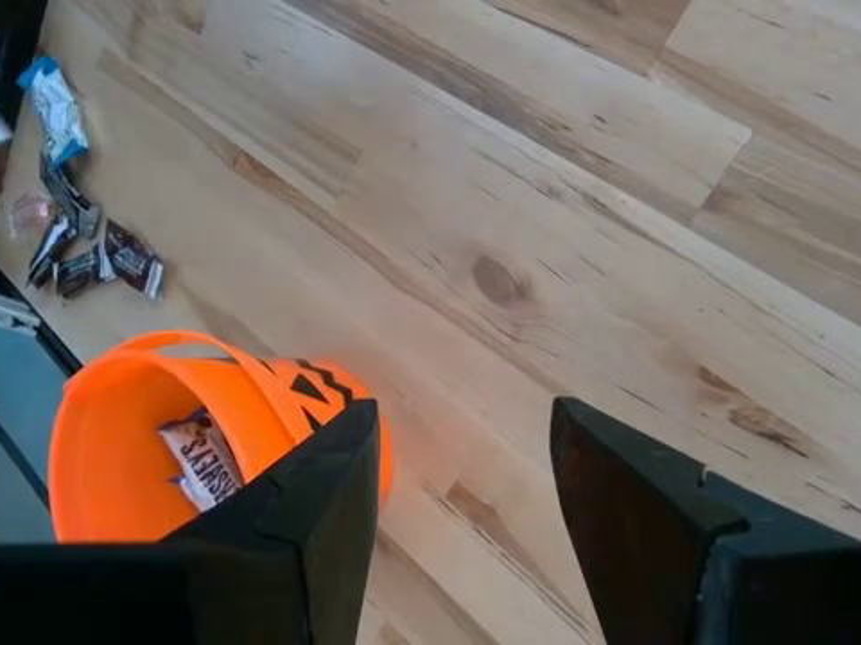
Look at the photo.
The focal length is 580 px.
Question: Sweeping your eyes across from the left edge, would the dark brown candy bar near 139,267 be seen before or after the midpoint?
Answer: before

Question: Which side should I shove the dark brown candy bar from, left or right, so it slides out of the frame across the more distant side edge?
Answer: left

Question: Sweeping your eyes across from the left edge, would the orange basket near 269,400 be seen before or after the midpoint?
Answer: before

